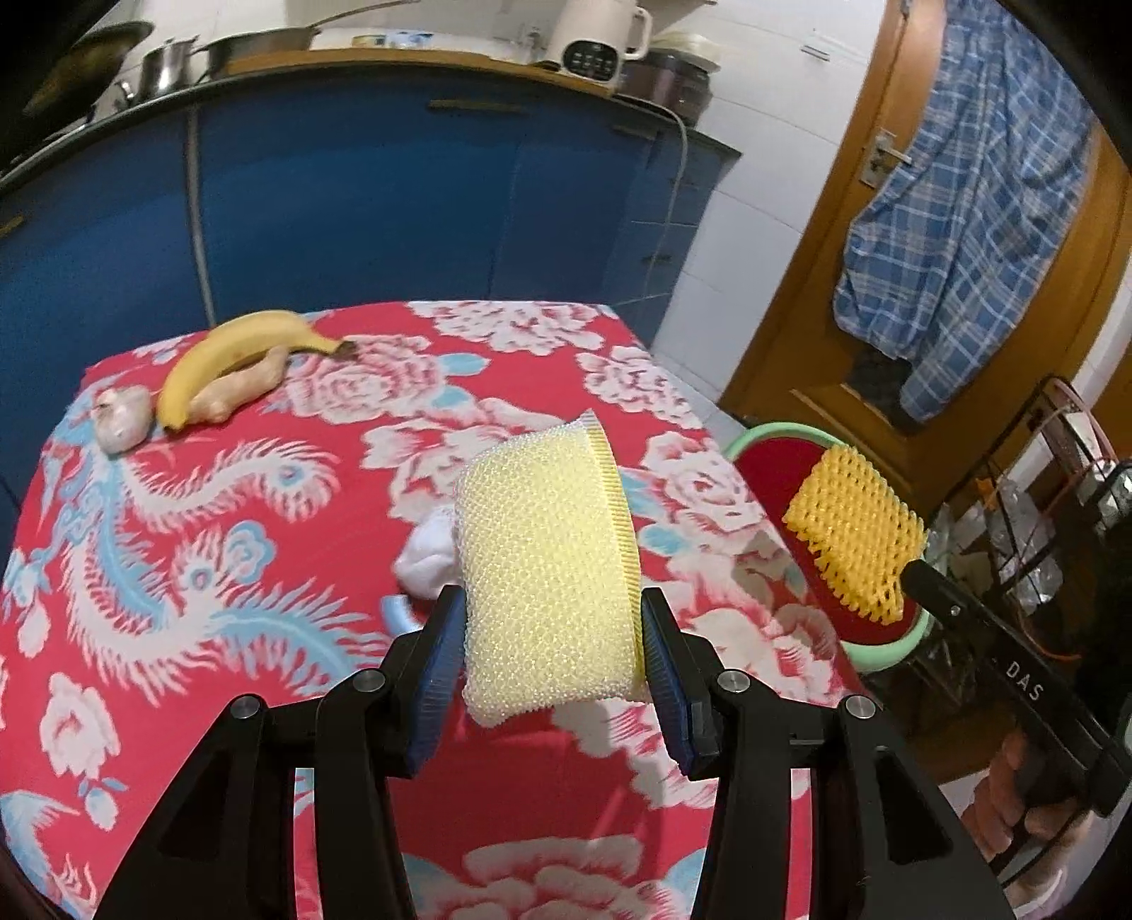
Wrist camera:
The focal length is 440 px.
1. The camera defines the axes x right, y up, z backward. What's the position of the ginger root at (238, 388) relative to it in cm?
[-21.5, 6.5, -23.3]
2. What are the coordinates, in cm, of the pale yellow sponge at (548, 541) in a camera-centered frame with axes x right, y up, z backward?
[-0.2, -1.6, -12.1]
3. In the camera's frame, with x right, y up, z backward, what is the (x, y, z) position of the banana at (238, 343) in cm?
[-23.8, 10.5, -25.1]
